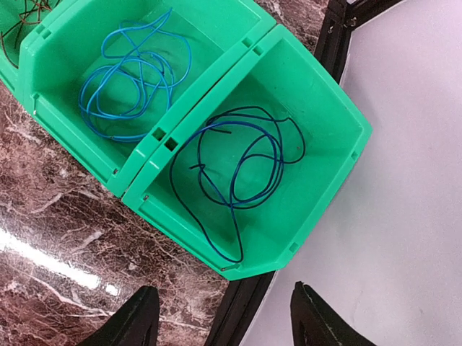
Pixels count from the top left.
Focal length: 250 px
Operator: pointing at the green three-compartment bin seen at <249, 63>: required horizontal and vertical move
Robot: 1.6 centimeters right, then 8.8 centimeters up
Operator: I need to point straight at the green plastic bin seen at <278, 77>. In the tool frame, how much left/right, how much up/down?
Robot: 4.8 centimeters right, then 7.6 centimeters up
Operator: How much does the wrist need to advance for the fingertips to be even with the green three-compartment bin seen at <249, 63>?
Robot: roughly 11.1 centimeters
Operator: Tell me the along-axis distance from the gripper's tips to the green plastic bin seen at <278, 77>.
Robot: roughly 16.5 centimeters
